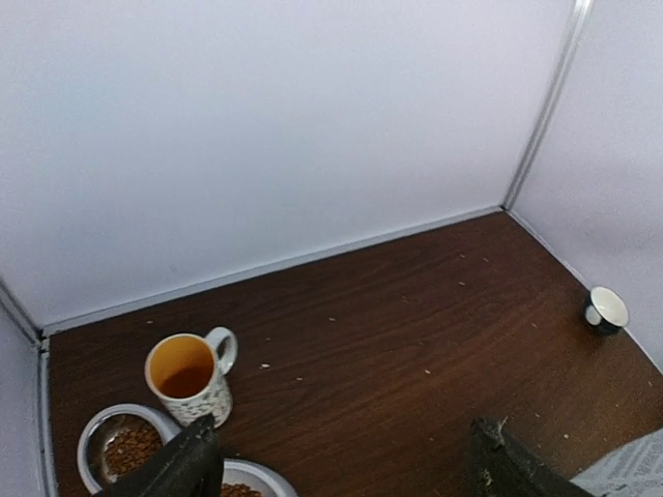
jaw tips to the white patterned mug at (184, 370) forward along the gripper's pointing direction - 24.1 centimetres
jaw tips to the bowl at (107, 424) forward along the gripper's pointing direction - 16.2 centimetres
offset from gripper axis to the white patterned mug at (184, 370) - left: 20.3 centimetres, then down: 20.8 centimetres
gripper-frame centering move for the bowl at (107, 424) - left: 30.5 centimetres, then down: 25.1 centimetres
